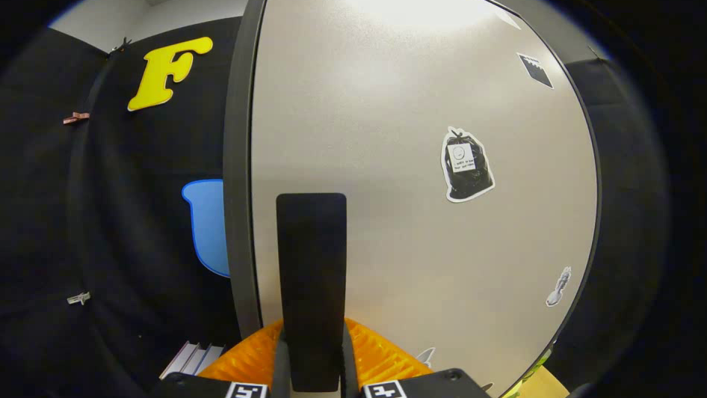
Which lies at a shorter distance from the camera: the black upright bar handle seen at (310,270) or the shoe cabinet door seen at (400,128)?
black upright bar handle
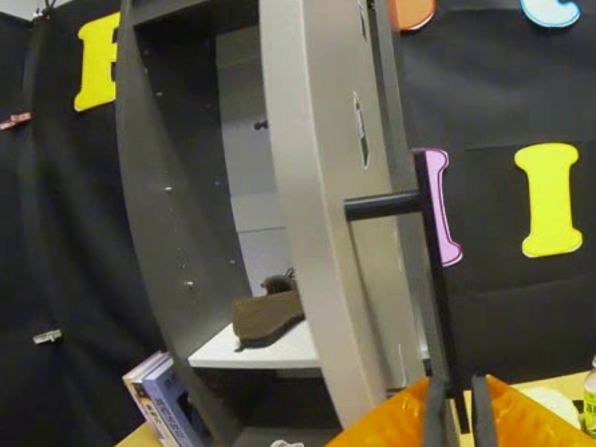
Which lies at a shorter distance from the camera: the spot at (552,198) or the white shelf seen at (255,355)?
white shelf seen at (255,355)
